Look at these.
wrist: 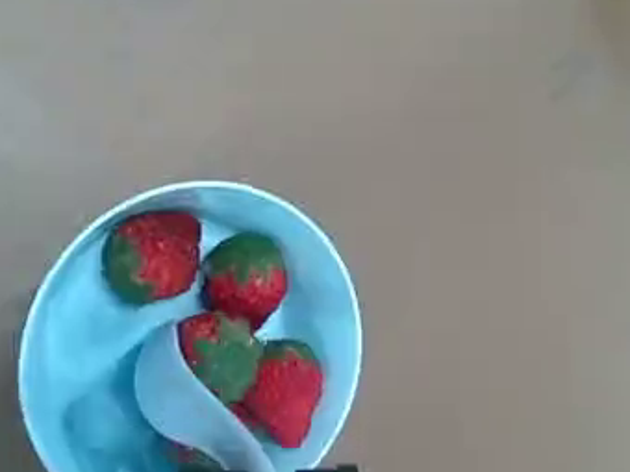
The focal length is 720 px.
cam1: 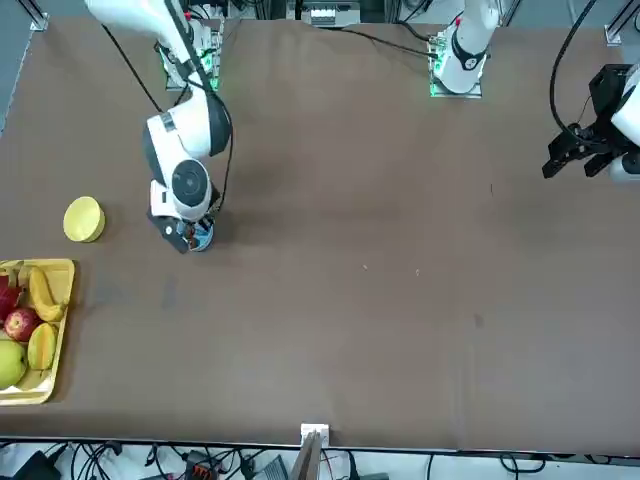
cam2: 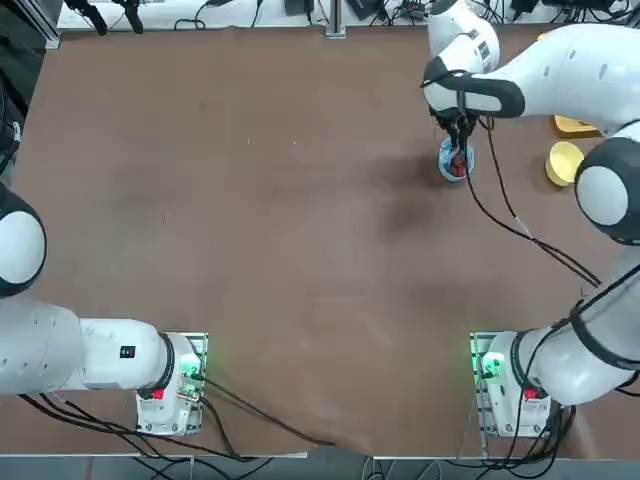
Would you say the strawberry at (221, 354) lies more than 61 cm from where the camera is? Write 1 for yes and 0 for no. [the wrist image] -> 0
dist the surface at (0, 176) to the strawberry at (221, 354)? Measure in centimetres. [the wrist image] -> 9.8
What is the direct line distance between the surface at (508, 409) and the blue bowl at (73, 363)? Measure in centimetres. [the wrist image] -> 21.9
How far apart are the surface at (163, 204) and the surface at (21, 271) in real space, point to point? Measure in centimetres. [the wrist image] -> 5.8
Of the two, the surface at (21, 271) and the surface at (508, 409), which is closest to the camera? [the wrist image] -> surface at (21, 271)
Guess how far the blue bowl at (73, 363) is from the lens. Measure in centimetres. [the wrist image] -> 25.0
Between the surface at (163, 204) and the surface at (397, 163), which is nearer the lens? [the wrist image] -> surface at (163, 204)
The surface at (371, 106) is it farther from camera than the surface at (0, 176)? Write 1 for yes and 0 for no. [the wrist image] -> 1
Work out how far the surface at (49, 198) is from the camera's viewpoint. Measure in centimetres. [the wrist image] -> 25.7
